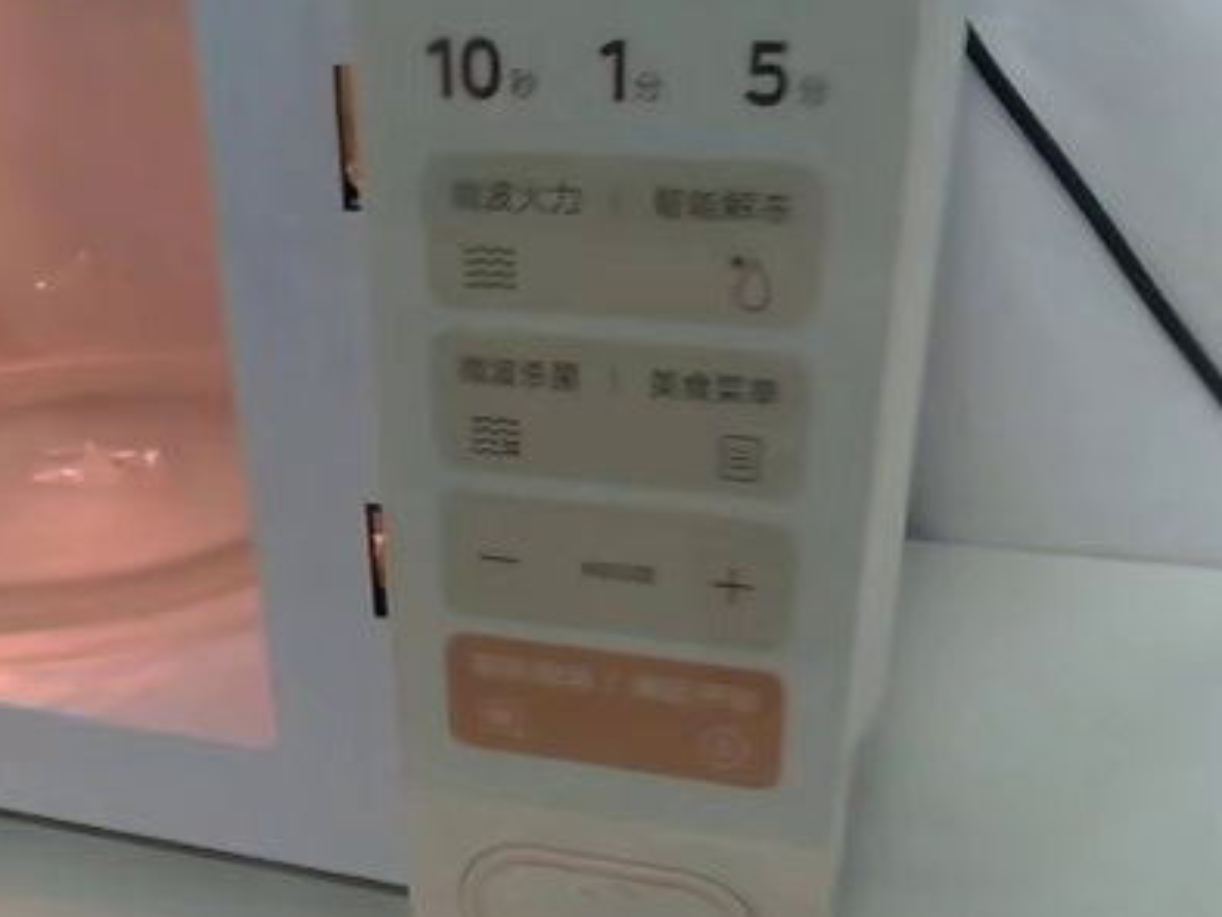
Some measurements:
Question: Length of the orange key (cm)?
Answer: roughly 5.9 cm

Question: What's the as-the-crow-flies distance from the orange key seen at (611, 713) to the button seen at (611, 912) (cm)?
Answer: roughly 4.5 cm

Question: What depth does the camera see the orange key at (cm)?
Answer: roughly 21.2 cm

